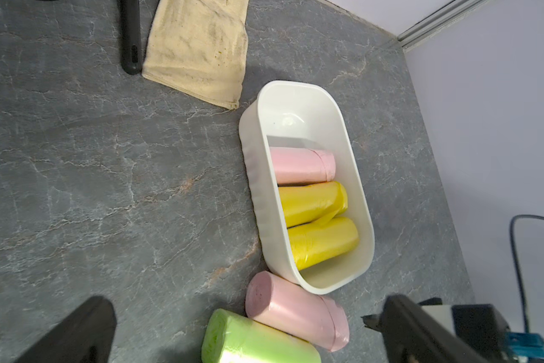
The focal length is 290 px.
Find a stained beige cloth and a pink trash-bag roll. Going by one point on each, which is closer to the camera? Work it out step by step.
Stained beige cloth: at (198, 37), depth ≈ 39.1 cm
Pink trash-bag roll: at (279, 305), depth ≈ 30.0 cm
Compare the depths: 30.0 < 39.1
Answer: pink trash-bag roll
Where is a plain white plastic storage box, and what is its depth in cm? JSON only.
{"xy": [294, 116], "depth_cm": 46.2}
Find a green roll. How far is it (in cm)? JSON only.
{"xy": [251, 353], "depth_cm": 27.3}
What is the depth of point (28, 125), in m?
0.260
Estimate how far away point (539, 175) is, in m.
0.607
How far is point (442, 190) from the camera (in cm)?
71.0
